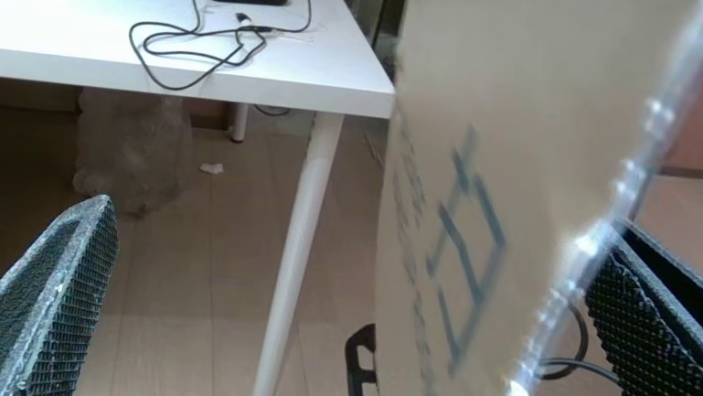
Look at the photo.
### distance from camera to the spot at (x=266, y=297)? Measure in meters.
1.38 m

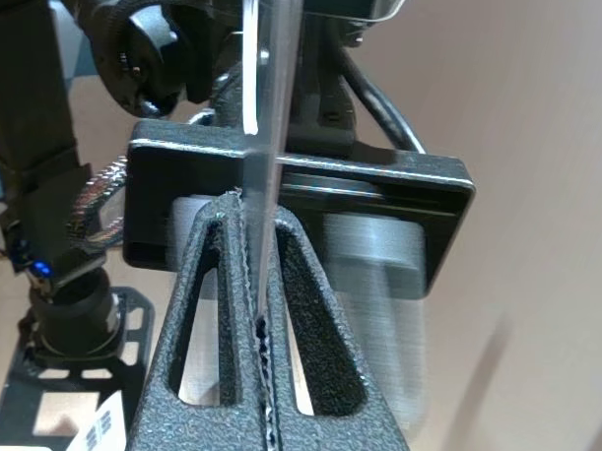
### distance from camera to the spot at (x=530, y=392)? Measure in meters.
0.66 m

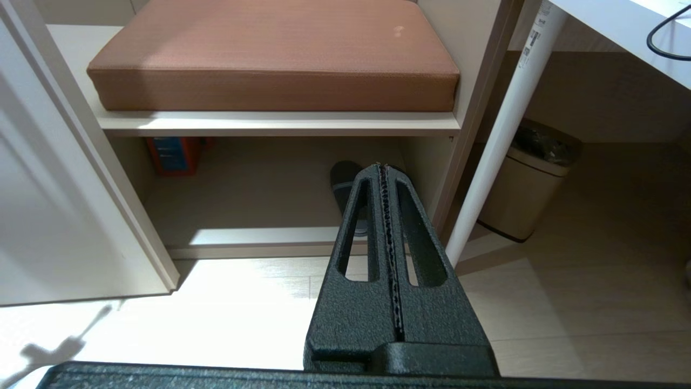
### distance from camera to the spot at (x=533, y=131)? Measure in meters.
0.87 m

